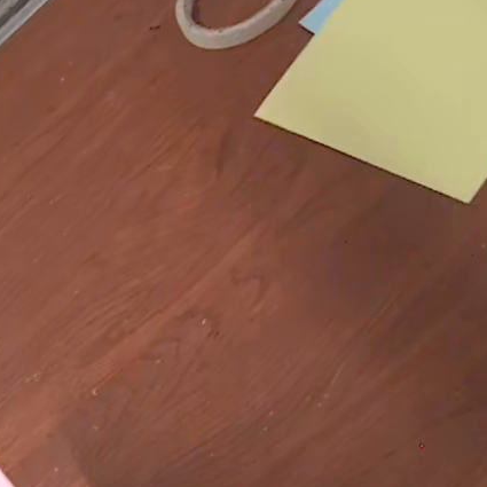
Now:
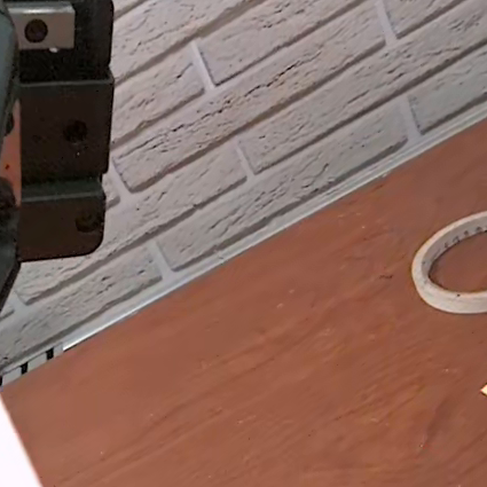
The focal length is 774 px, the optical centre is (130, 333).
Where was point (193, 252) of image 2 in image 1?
out of view
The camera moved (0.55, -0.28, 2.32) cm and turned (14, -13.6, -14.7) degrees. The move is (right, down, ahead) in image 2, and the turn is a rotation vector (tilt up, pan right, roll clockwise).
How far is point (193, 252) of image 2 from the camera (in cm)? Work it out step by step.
In image 1: out of view, so can't triangulate
Depth: about 75.6 cm
